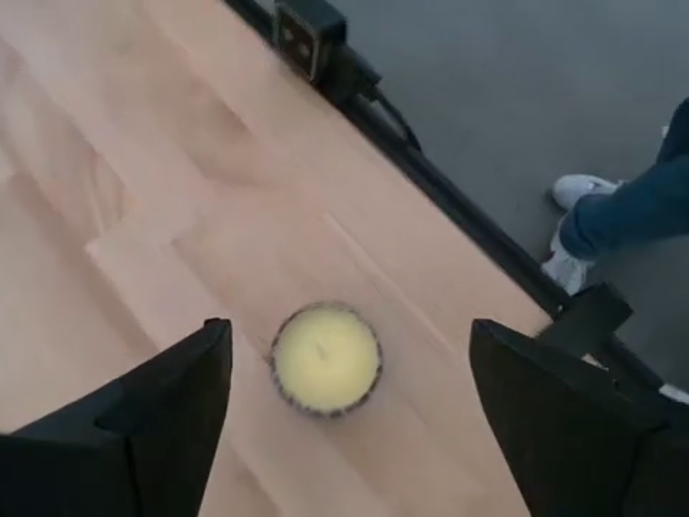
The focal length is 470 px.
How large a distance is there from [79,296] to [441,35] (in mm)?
1355

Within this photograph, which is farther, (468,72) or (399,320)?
(468,72)

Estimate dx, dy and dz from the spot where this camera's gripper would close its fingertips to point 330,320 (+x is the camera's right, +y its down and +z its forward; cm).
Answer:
(-1.1, 1.4, 14.6)

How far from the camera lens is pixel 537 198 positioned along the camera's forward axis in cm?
121.4

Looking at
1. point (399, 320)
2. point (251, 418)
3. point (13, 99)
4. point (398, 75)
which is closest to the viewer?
point (251, 418)

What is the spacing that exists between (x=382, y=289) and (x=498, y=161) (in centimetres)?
105.1

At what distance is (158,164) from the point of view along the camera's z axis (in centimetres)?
31.9

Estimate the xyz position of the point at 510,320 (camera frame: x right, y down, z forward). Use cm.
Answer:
(10.4, 3.9, 29.9)

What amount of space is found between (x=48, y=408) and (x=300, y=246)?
18.2 centimetres

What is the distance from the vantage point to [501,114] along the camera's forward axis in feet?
4.231

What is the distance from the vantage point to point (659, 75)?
1350mm

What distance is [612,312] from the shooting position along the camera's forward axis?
0.299 metres

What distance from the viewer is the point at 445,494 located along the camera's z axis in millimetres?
263

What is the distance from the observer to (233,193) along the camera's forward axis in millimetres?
315

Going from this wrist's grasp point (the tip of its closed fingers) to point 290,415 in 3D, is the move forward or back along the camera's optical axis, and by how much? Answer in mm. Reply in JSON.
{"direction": "forward", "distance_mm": 162}

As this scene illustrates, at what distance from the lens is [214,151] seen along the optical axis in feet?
1.066

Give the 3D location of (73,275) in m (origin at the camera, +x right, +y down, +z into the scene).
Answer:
(-0.176, 0.011, 0.290)

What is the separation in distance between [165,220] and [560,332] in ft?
0.865

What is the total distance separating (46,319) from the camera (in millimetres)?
280

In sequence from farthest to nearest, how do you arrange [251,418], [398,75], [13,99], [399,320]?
1. [398,75]
2. [13,99]
3. [399,320]
4. [251,418]

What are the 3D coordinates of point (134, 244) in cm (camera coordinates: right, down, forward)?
(-14.0, -0.9, 29.9)

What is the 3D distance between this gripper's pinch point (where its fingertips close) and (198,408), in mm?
42

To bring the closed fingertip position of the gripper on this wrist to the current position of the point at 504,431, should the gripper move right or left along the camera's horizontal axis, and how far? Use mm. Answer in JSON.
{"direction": "right", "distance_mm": 29}

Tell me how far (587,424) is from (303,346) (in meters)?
0.190

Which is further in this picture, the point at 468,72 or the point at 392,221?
the point at 468,72

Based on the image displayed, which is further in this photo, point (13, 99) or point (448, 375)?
point (13, 99)

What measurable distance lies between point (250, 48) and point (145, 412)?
350mm
